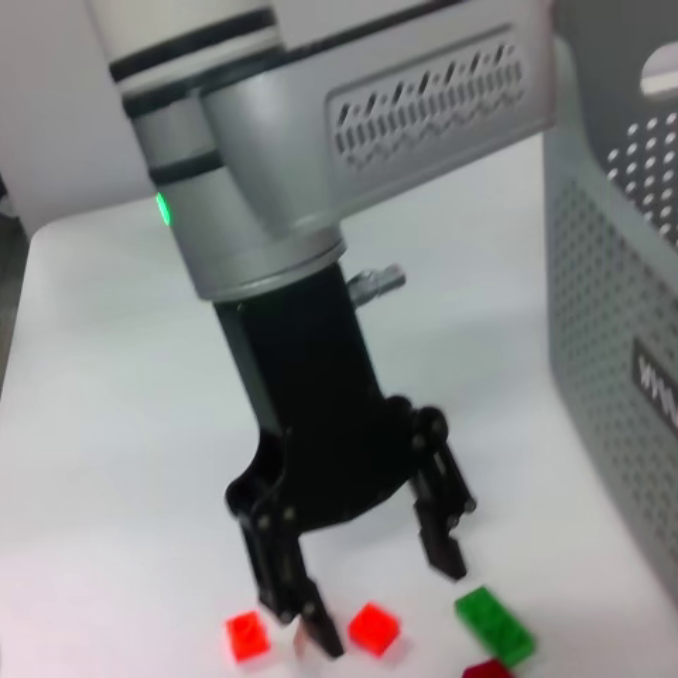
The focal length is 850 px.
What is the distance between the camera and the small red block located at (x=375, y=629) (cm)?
~35.1 cm
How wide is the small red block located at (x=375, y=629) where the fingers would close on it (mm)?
~18 mm
